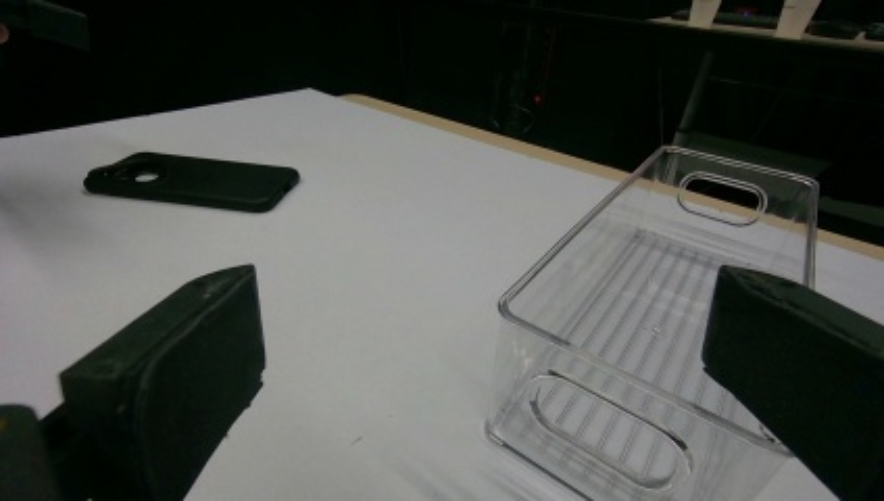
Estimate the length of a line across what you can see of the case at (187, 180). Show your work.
True span: about 16.9 cm
Endpoints: (91, 170), (288, 192)
Apparent span = sqrt((288 - 91)^2 + (192 - 170)^2) = 198 px
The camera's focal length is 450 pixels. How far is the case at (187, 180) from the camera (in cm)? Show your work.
Depth = focal length * true span / apparent span = 450 * 16.9 / 198 = 38.4 cm
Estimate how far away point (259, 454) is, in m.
0.19
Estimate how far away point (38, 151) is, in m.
0.44
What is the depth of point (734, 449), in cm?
13.0
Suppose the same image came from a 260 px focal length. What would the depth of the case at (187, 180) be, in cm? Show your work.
Depth = focal length * true span / apparent span = 260 * 16.9 / 198 = 22.2 cm
